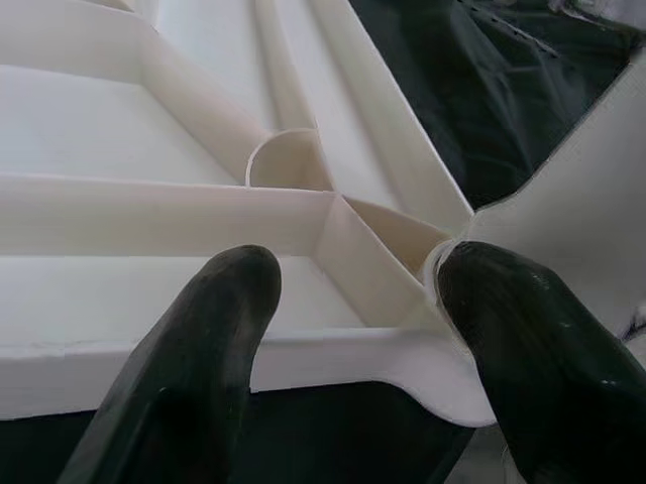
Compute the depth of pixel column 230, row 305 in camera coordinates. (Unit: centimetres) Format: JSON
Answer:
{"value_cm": 7.3}
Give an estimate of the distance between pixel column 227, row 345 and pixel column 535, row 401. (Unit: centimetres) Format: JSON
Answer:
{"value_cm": 5.0}
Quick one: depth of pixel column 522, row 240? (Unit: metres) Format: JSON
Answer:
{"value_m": 0.105}
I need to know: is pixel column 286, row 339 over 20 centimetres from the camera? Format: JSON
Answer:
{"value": false}
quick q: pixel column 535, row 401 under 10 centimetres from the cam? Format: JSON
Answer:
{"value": true}
